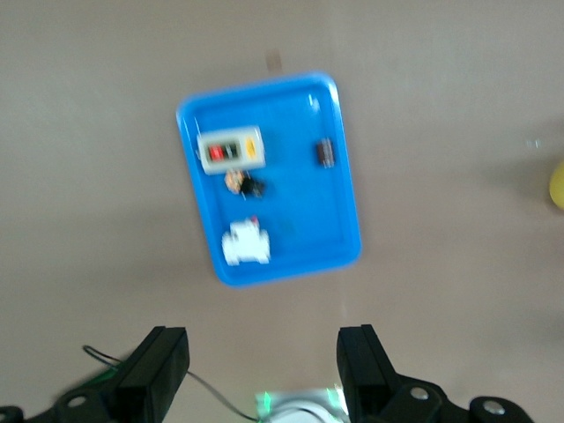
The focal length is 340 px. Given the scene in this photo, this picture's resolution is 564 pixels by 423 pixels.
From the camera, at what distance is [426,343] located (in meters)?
0.691

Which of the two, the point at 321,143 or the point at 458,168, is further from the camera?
the point at 458,168

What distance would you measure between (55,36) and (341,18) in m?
0.459

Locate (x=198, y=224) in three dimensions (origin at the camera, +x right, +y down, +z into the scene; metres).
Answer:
(-0.156, 0.016, 0.619)

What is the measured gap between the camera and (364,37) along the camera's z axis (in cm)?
55.5

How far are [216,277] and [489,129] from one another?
1.834 feet

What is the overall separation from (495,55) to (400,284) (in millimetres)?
431

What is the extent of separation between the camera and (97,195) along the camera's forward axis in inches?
23.66

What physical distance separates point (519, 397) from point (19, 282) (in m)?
1.040

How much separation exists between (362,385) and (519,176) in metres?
0.640

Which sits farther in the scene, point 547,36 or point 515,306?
point 515,306

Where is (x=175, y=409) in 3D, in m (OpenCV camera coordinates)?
(-0.229, 0.407, 0.711)

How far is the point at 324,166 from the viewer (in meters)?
0.577

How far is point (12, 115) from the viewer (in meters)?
0.566

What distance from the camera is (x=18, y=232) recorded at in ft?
2.007

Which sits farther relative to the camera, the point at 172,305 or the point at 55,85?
the point at 172,305

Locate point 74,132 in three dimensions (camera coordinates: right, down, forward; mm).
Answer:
(-357, -141, 575)

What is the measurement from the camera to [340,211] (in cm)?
61.7

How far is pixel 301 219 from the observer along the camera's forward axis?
0.624 meters

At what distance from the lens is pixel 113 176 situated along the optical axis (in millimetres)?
595

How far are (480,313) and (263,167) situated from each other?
0.520m
